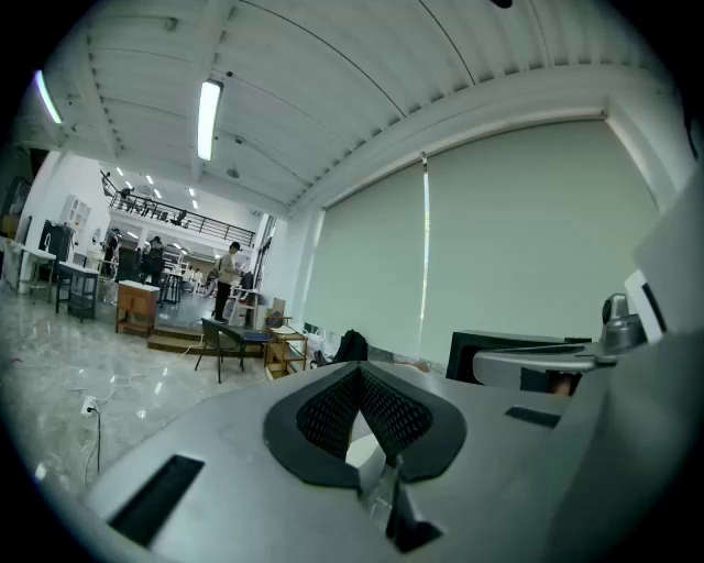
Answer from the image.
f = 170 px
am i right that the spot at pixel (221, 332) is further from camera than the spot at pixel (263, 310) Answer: no
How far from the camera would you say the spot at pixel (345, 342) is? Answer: That's 146 centimeters.
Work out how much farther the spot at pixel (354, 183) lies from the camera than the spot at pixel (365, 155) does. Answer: That's about 27 centimeters.
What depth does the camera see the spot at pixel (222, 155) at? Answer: 166 centimeters.
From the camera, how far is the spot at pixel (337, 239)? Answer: Roughly 209 centimeters from the viewpoint.
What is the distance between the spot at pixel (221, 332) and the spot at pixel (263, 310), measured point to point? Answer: Estimated: 143 centimeters.
